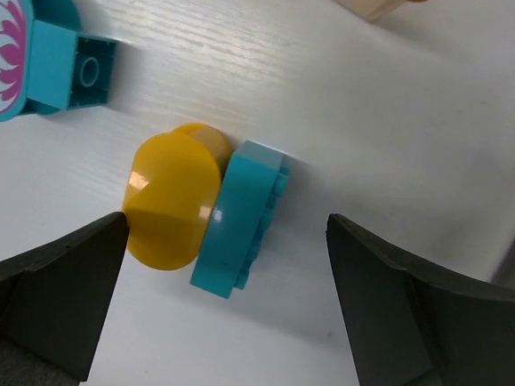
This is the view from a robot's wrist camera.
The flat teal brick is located 0.01 m from the end effector's fingertips.
